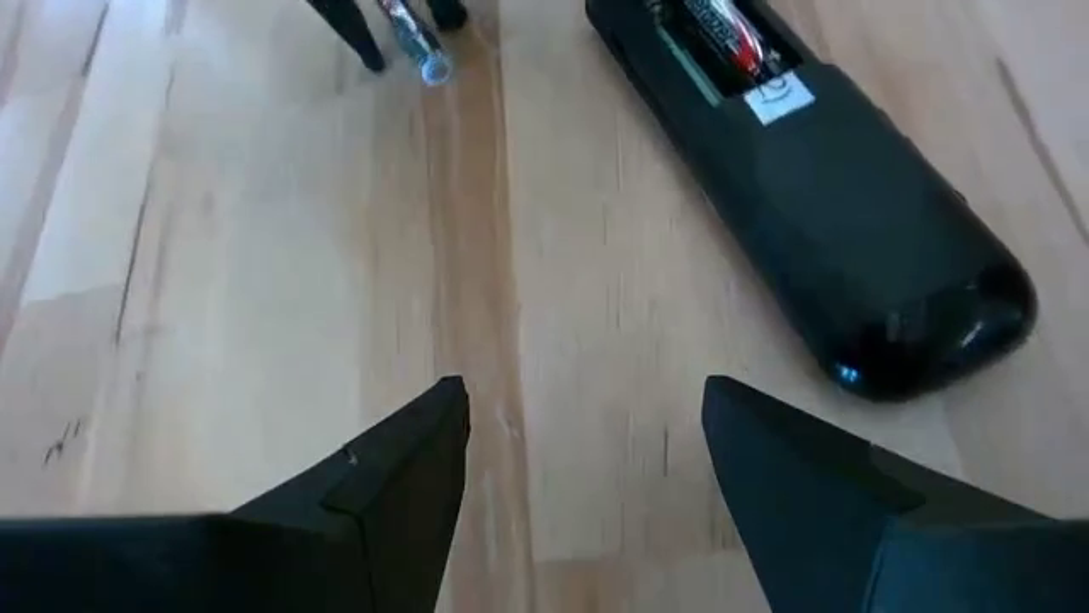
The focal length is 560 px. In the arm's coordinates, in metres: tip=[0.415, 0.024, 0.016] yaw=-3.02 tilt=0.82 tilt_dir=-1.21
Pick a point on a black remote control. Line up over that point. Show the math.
Black remote control: at (817, 188)
Going straight down, the gripper lands at: (608, 425)
Error right in the image ≈ 0.049 m
Error up in the image ≈ 0.042 m
Image right, in the arm's axes = (cos(yaw), sin(yaw)) = (cos(-3.02), sin(-3.02)) = (-0.993, -0.121)
Image up, in the arm's axes = (-sin(yaw), cos(yaw)) = (0.121, -0.993)
Move = error right · image right + error up · image up = 0.049 · (-0.993, -0.121) + 0.042 · (0.121, -0.993) = (-0.044, -0.048) m
Goal = tip + move = (0.415, 0.024) + (-0.044, -0.048) = (0.371, -0.024) m
Length of the move = √((-0.044)² + (-0.048)²) = 0.065 m
Lined up before moving (within 0.02 m)? 0.065 ≥ 0.02, so no
